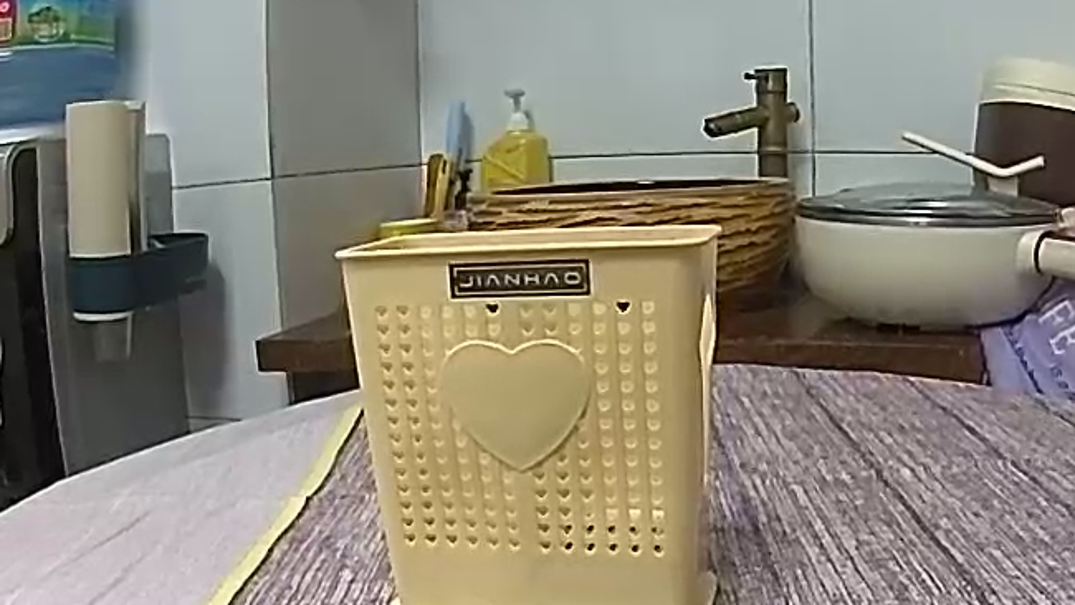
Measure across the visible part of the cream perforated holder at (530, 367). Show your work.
Physical size ≈ 13.3 cm
Edges: (370, 437), (708, 427)
Size in pixels = √((708 − 370)² + (437 − 427)²) = 338 px
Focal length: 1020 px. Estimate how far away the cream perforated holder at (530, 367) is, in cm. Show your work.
Depth = focal length × physical size ÷ size in pixels = 1020 × 13.3 ÷ 338 = 40.1 cm
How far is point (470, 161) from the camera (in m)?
1.47
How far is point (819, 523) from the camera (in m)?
0.50
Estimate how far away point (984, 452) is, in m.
0.60
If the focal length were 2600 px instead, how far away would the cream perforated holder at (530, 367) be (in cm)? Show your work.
Depth = focal length × physical size ÷ size in pixels = 2600 × 13.3 ÷ 338 = 102.3 cm
